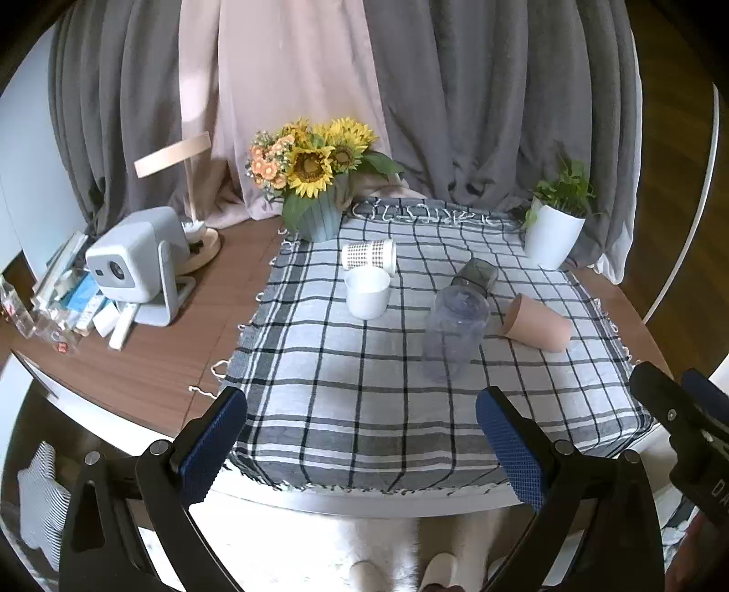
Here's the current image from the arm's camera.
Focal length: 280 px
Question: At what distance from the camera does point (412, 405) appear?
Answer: 13.2 inches.

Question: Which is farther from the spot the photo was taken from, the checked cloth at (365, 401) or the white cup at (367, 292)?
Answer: The white cup.

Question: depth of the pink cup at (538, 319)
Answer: 14.3 inches.

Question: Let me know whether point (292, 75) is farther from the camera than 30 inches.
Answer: No.

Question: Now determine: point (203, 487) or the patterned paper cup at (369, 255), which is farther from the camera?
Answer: The patterned paper cup at (369, 255).

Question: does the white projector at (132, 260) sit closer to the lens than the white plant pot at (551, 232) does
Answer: Yes.

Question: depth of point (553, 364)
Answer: 14.6 inches.

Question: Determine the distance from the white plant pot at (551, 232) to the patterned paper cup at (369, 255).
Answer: 16.4 inches.

